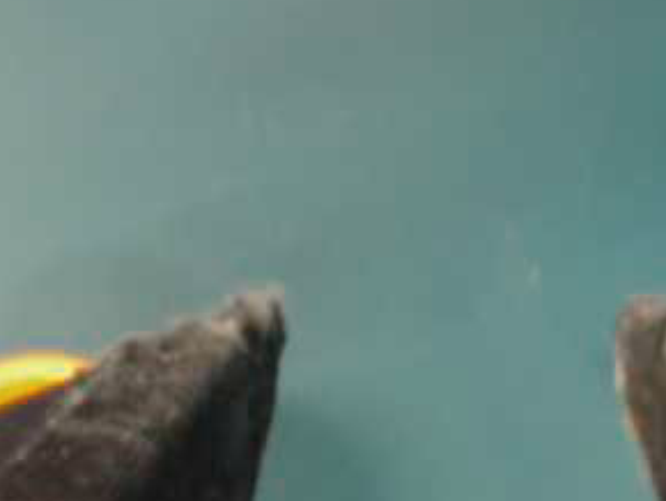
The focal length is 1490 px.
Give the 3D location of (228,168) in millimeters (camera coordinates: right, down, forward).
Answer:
(-27, -21, 386)

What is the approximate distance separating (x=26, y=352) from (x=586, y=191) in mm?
147

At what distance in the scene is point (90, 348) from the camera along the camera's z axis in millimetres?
378

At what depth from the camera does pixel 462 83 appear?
0.383 m

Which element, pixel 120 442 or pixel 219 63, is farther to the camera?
pixel 219 63

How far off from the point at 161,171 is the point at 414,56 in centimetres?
7.2

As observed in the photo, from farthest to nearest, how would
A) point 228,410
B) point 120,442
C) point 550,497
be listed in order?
point 550,497, point 228,410, point 120,442

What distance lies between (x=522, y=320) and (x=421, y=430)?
0.120 feet

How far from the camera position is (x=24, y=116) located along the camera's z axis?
0.399m

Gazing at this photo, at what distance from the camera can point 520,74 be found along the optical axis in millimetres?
381

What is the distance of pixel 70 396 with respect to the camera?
0.380ft

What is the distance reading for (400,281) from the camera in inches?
14.60

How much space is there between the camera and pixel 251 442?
0.141 m

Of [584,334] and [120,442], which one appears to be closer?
[120,442]

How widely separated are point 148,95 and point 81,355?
7.1 cm

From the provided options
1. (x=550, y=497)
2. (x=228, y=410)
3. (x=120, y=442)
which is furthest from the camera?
(x=550, y=497)

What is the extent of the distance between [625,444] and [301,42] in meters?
0.133

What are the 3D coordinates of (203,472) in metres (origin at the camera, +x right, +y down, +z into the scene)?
(-0.010, 0.018, 0.119)

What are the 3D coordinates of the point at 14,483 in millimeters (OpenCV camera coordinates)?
(-21, 15, 97)

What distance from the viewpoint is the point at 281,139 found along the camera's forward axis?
0.386 m

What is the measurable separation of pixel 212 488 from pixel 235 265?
255mm

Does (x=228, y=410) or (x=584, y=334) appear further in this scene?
(x=584, y=334)

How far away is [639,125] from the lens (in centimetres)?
37.2
